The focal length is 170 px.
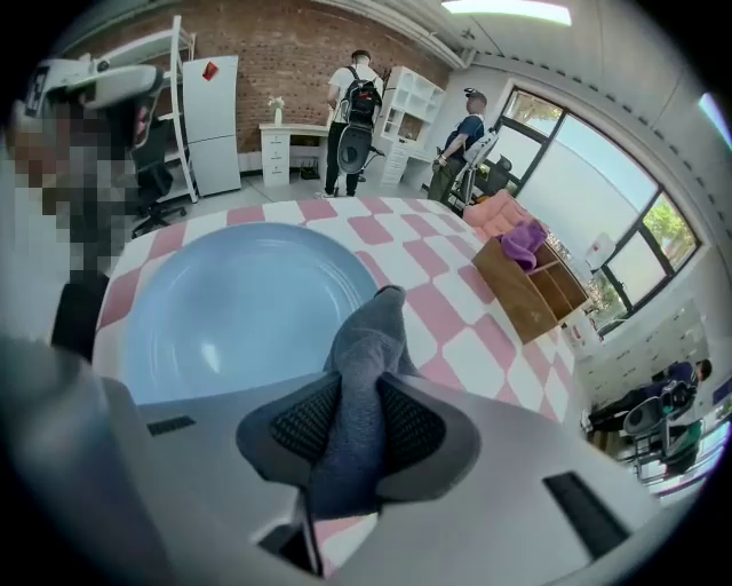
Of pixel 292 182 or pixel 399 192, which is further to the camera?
pixel 399 192

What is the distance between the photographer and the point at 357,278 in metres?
0.180

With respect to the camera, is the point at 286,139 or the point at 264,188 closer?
the point at 286,139

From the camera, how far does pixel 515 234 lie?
235 mm

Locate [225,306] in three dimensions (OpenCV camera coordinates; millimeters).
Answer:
(-139, 17, 146)

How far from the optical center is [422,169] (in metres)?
2.814

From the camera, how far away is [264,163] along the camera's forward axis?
1.623 metres

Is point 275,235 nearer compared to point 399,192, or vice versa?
point 275,235

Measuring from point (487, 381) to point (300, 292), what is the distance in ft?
0.793

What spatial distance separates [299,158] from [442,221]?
8.823 ft

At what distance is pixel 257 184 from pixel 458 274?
258.7 cm

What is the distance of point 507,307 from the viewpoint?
0.255 m

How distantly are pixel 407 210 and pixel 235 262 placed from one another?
0.386m

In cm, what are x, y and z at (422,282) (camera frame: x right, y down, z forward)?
(8.8, -1.0, 25.2)

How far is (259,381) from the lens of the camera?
0.380 feet

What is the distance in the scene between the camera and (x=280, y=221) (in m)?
0.259

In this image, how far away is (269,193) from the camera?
176.8 cm
